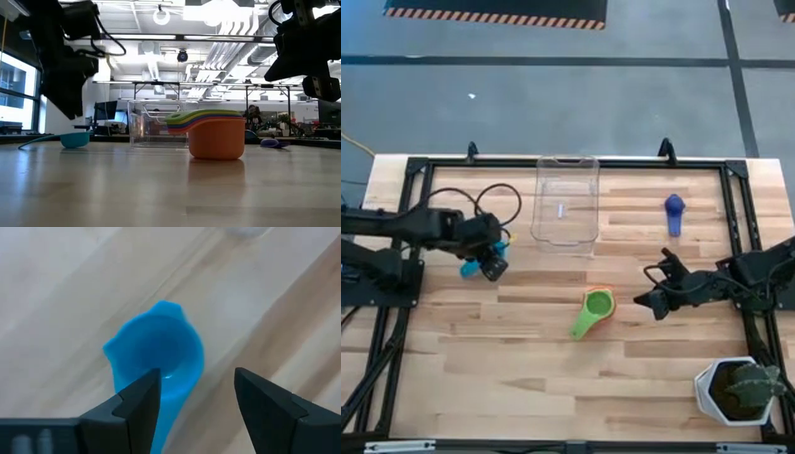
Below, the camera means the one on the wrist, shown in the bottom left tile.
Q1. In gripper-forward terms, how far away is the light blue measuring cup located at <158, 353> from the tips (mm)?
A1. About 38 millimeters.

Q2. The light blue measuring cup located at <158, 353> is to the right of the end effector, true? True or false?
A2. False.

